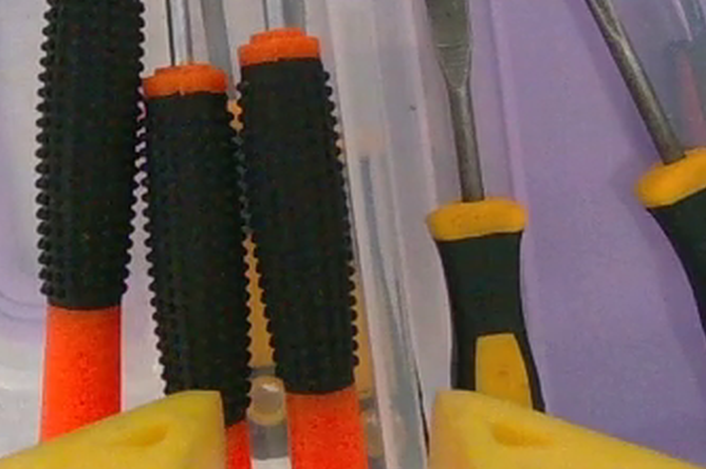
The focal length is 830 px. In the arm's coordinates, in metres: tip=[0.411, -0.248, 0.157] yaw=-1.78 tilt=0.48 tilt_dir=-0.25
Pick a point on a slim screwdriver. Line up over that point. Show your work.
Slim screwdriver: pixel (195, 220)
Where the gripper would land: (326, 406)
Offset right in the picture ≈ -0.016 m
Offset up in the picture ≈ 0.023 m
Picture right, in the arm's axes = (cos(yaw), sin(yaw)) = (cos(-1.78), sin(-1.78)) = (-0.208, -0.978)
Picture up, in the arm's axes = (-sin(yaw), cos(yaw)) = (0.978, -0.208)
Move = offset right * picture right + offset up * picture up = -0.016 * (-0.208, -0.978) + 0.023 * (0.978, -0.208) = (0.026, 0.011) m
New position = tip + move = (0.411, -0.248) + (0.026, 0.011) = (0.437, -0.237) m
Distance to move = sqrt(0.026^2 + 0.011^2) = 0.028 m
Lined up to begin with (within 0.02 m)? 0.028 >= 0.02, so no
